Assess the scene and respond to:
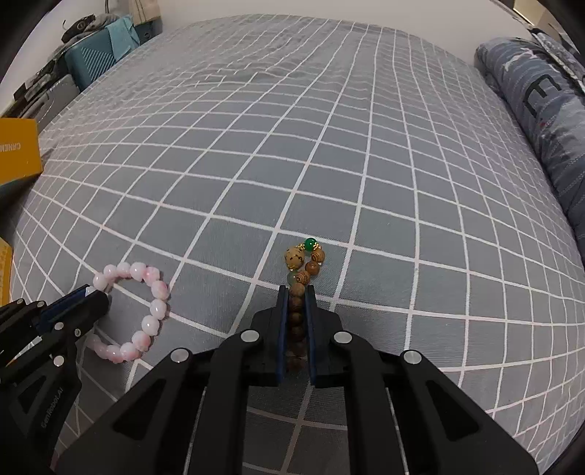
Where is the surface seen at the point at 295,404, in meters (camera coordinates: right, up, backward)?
(-0.002, -0.087, -0.094)

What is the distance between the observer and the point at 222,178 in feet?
0.571

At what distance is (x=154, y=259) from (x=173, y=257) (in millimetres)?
15

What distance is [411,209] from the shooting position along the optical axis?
0.552 ft

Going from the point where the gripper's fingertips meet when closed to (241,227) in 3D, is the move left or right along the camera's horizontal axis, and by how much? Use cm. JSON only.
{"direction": "left", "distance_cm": 4.0}

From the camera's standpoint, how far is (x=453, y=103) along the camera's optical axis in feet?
1.099

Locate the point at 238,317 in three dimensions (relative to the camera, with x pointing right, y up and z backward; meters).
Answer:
(-0.034, -0.044, -0.118)

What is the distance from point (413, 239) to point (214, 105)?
0.937 feet

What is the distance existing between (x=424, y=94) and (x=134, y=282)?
1.729 ft

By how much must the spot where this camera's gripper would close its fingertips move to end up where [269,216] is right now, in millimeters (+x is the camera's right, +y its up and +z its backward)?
(-21, 52, -26)

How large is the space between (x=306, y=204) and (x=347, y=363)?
119 mm

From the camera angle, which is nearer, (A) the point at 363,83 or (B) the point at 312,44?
(A) the point at 363,83

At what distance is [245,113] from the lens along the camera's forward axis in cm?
23.5

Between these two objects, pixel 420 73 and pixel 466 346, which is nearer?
pixel 466 346

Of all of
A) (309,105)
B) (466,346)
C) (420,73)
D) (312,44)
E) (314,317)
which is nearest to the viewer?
(314,317)

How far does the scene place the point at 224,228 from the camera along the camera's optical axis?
5.83 inches

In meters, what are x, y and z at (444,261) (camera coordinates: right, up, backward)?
(0.110, -0.018, -0.143)

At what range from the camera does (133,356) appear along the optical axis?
3.62 inches

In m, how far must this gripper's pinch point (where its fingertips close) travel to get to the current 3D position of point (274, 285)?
0.018

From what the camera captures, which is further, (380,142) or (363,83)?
(363,83)

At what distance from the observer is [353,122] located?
23.8 centimetres

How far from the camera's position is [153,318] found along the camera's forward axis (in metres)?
0.107

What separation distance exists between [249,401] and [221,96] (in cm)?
34.9

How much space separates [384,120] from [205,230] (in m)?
0.256

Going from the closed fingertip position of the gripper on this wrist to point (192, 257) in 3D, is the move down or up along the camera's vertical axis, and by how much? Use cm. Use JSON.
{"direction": "up", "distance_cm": 2.4}

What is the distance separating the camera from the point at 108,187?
0.547 ft

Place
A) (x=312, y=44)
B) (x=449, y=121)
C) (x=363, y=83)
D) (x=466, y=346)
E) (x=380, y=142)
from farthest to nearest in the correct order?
(x=312, y=44) > (x=363, y=83) > (x=449, y=121) > (x=380, y=142) > (x=466, y=346)
